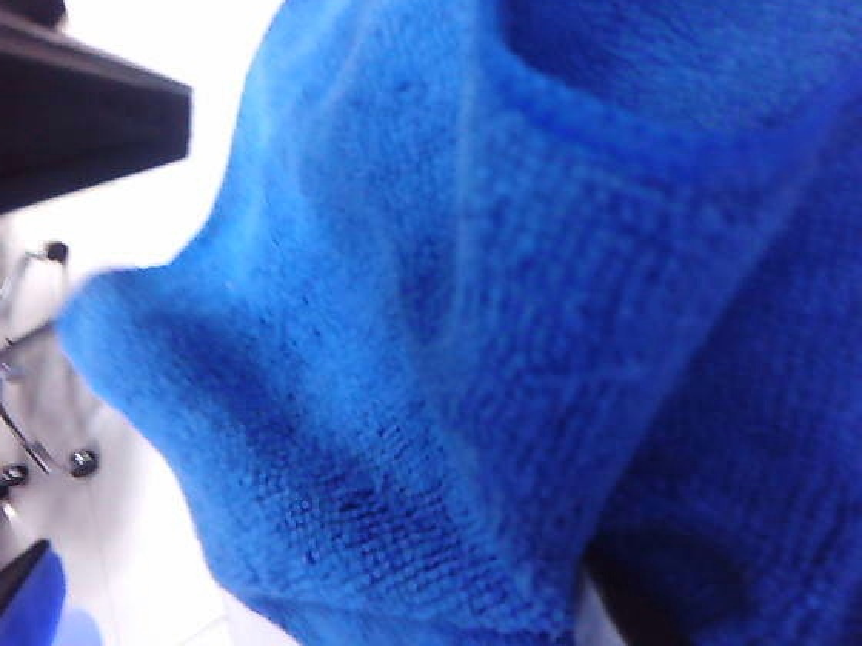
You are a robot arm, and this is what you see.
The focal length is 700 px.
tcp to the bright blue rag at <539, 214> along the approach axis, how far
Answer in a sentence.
The axial distance from the jaws to the bright blue rag at <539, 214> is 1.0 inches.
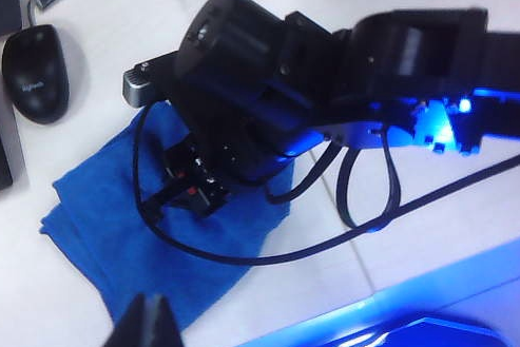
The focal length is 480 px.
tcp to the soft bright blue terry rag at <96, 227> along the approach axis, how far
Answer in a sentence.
The axial distance from the jaws to the soft bright blue terry rag at <96, 227> is 10.0 inches.
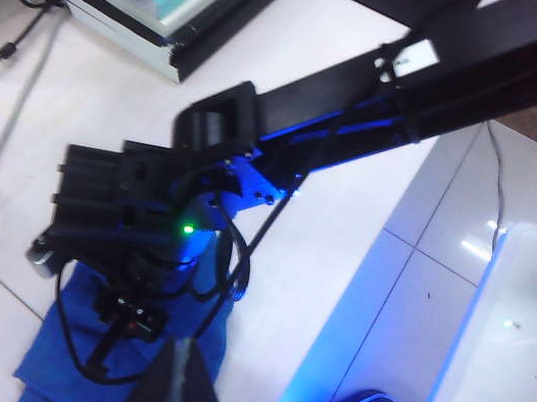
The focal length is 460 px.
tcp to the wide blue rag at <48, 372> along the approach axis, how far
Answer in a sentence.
The axial distance from the jaws to the wide blue rag at <48, 372> is 8.2 inches.
